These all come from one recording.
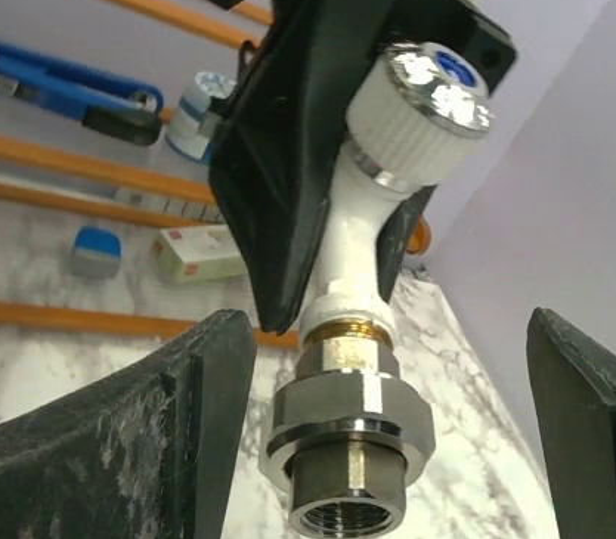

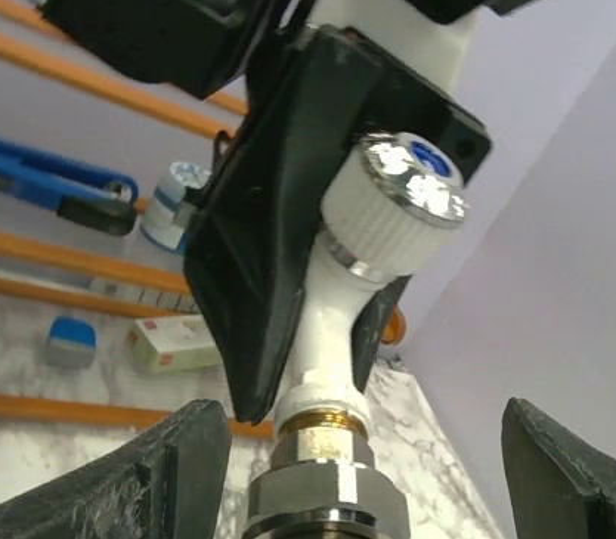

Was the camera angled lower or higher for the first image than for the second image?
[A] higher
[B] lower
B
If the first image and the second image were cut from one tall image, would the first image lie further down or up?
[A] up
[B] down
B
